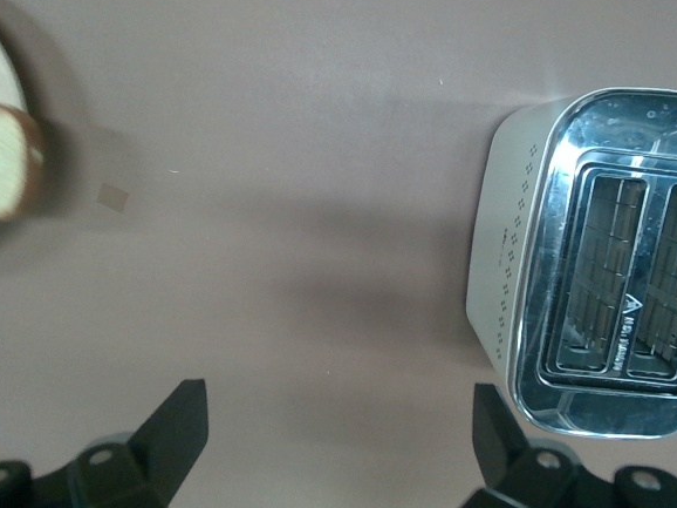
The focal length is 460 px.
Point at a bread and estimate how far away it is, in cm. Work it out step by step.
Pixel: (18, 133)
Edges: (20, 110), (20, 215)
Size in the image = 215 - 110 = 105 px
Real size: about 10.1 cm
Distance = focal length * real size / size in the image = 460 * 10.1 / 105 = 44.2 cm
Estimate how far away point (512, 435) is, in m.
0.115
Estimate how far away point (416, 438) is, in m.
0.538
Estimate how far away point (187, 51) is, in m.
0.455
